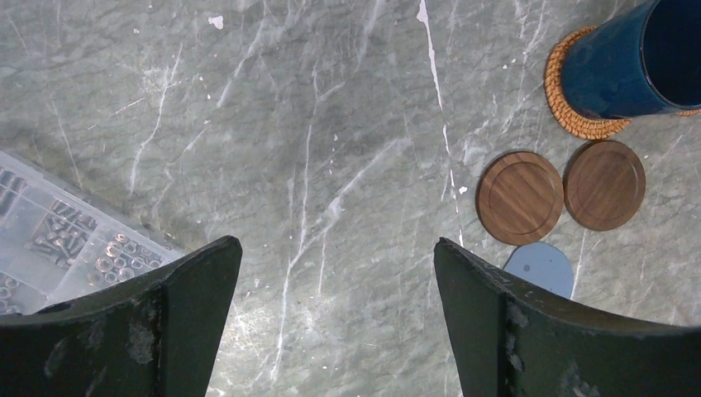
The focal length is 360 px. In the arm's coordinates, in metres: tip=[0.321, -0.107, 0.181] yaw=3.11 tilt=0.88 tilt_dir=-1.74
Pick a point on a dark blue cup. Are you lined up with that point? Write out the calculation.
Dark blue cup: at (631, 66)
Going straight down, the gripper lands at: (312, 216)
Offset right in the picture ~ 0.227 m
Offset up in the picture ~ 0.114 m
Picture right, in the arm's axes = (cos(yaw), sin(yaw)) = (cos(3.11), sin(3.11)) = (-1.000, 0.032)
Picture up, in the arm's axes = (-sin(yaw), cos(yaw)) = (-0.032, -1.000)
Move = offset right * picture right + offset up * picture up = 0.227 * (-1.000, 0.032) + 0.114 * (-0.032, -1.000) = (-0.231, -0.107) m
Goal = tip + move = (0.321, -0.107) + (-0.231, -0.107) = (0.090, -0.214) m
Distance to move = sqrt((-0.231)**2 + (-0.107)**2) = 0.255 m
Lined up (within 0.02 m)? 0.255 >= 0.02, so no
